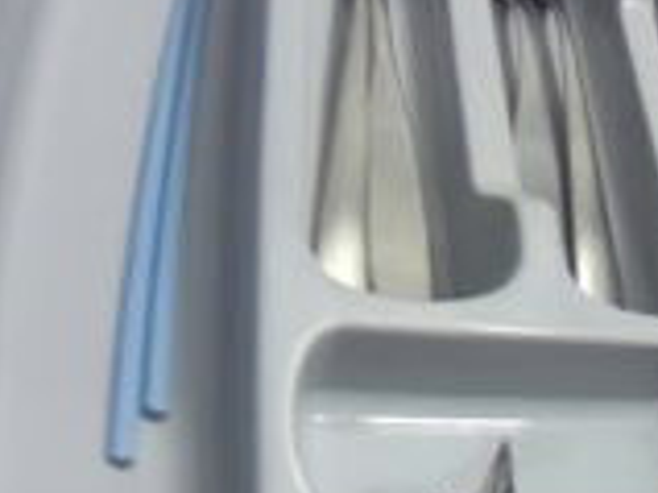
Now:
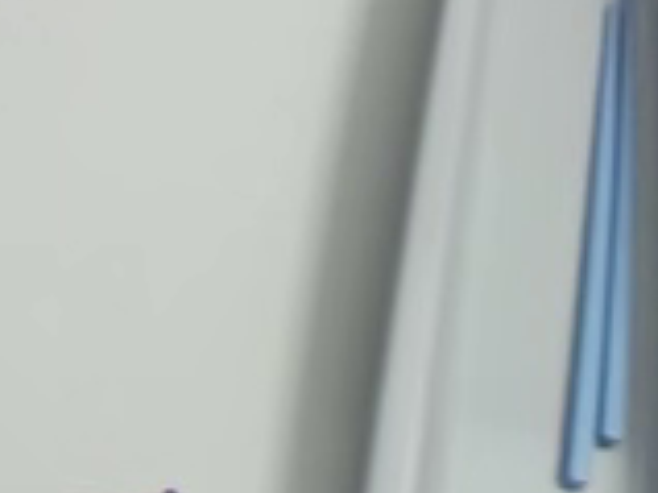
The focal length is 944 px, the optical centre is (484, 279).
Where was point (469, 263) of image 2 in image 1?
[15, 239]
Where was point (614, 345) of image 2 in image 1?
[158, 313]
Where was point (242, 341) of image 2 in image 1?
out of view
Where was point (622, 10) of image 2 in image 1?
out of view
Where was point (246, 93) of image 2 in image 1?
out of view
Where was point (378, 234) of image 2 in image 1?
out of view
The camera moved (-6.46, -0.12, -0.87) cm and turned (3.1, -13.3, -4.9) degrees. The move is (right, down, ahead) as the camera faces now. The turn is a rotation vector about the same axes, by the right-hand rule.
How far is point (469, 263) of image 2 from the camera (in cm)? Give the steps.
Match in image 1: (15, 239)
Lens distortion: too large to triangulate
Depth: about 26.4 cm
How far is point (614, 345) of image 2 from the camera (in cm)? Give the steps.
Match in image 1: (158, 313)
Lens distortion: too large to triangulate
Depth: about 25.4 cm
